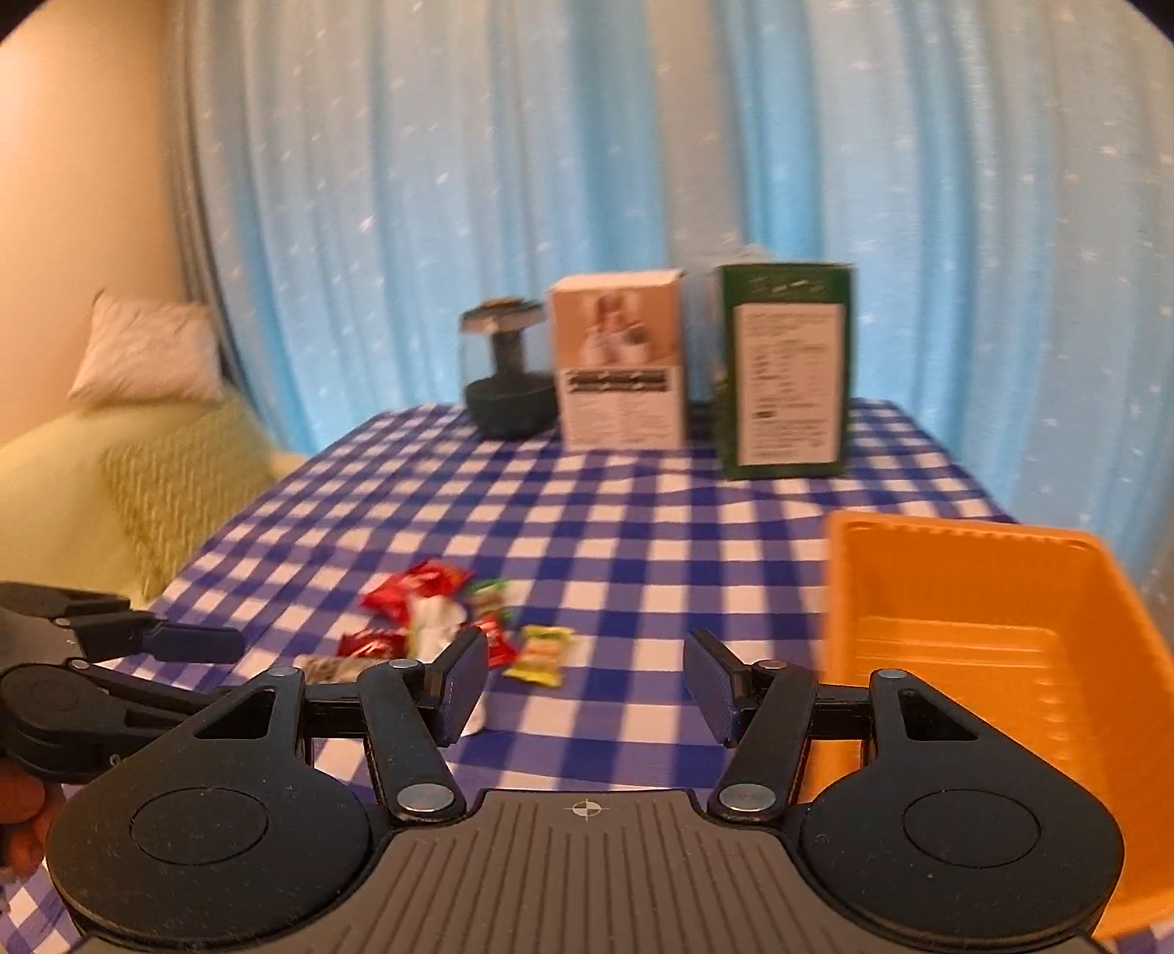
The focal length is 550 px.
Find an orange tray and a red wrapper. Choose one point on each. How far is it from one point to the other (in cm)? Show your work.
Orange tray: at (1025, 624), depth ≈ 27.8 cm
Red wrapper: at (503, 654), depth ≈ 33.4 cm
Difference across the image ≈ 34.9 cm
Depth difference = 33.4 − 27.8 = 5.6 cm
Straight-line distance = √(difference across the image² + depth difference²) = √(34.9² + 5.6²) = 35.3 cm
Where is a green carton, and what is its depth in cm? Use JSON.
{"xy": [784, 319], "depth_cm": 43.4}
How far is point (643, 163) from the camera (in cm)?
75.3
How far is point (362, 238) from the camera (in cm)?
94.7
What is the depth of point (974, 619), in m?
0.293
